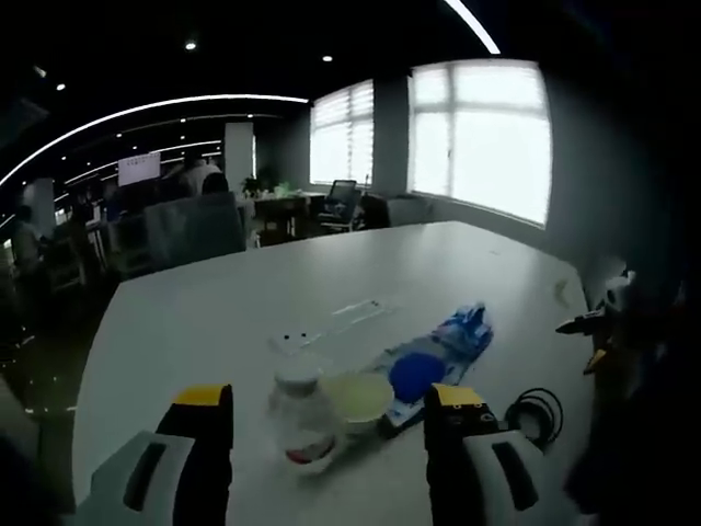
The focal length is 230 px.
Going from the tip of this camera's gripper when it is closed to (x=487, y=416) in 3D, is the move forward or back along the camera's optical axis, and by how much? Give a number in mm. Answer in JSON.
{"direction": "back", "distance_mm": 60}

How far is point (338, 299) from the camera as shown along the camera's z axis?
1.830 ft

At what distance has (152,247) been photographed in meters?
0.793

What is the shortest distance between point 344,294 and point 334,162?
12.110ft

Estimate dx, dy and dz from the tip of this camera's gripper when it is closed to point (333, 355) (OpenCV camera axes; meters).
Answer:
(-0.014, 0.087, 0.272)

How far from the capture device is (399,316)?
49.5cm

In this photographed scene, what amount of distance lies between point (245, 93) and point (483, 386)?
5.222m

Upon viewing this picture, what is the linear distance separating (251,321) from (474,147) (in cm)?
251.9

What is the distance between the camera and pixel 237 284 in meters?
0.636

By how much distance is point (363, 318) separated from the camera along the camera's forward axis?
1.612 ft

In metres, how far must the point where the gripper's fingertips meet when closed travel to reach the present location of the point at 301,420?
0.084

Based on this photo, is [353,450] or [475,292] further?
[475,292]

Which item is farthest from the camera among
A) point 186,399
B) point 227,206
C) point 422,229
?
point 422,229

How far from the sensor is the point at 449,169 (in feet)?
7.147

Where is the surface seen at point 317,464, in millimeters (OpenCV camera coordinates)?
(-31, 226, 215)

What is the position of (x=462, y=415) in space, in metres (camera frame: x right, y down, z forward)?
(0.047, 0.054, 0.070)

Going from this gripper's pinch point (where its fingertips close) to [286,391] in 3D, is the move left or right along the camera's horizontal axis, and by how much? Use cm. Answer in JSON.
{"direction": "left", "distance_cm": 4.1}

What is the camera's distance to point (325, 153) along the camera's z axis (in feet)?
12.405

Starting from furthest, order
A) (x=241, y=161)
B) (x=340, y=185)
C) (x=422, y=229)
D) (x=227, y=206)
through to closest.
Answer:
(x=241, y=161) → (x=340, y=185) → (x=422, y=229) → (x=227, y=206)

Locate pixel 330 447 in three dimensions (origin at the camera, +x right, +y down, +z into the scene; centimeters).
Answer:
(-1.3, 18.1, 20.0)

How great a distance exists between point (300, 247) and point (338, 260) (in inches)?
8.30

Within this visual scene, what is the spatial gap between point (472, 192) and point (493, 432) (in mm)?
2562

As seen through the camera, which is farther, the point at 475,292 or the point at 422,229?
the point at 422,229

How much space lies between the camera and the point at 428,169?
2400 millimetres

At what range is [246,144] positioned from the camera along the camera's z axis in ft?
14.059

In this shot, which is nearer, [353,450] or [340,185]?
[353,450]

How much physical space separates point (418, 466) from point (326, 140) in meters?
4.405
